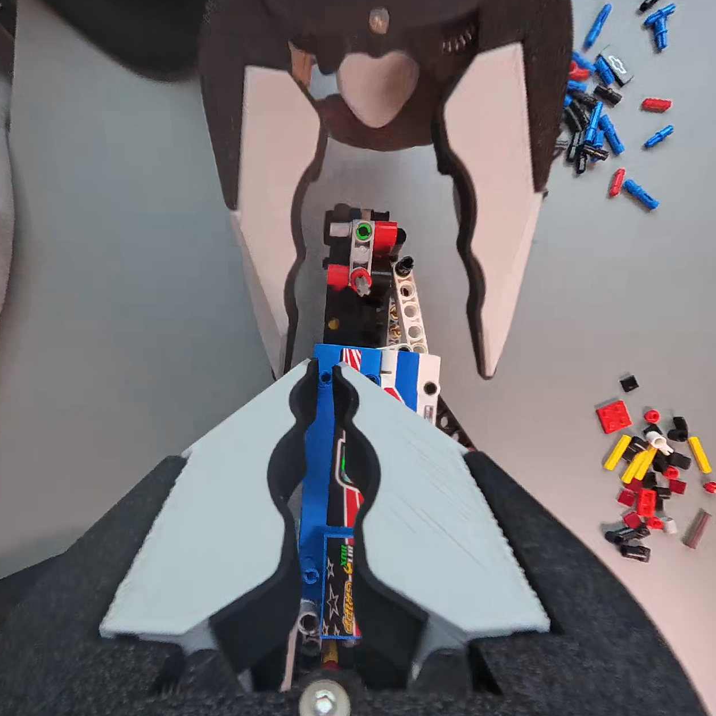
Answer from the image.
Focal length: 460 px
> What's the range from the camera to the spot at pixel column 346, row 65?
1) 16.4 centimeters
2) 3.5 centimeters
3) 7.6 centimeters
1
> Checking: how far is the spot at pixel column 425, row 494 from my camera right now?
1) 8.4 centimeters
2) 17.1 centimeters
1
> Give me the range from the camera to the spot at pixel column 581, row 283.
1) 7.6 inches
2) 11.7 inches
2
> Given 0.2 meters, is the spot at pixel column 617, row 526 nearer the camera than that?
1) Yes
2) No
2
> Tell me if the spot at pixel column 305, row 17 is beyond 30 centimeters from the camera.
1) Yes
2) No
2
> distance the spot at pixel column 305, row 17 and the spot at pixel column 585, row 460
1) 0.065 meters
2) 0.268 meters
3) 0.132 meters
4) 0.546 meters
2
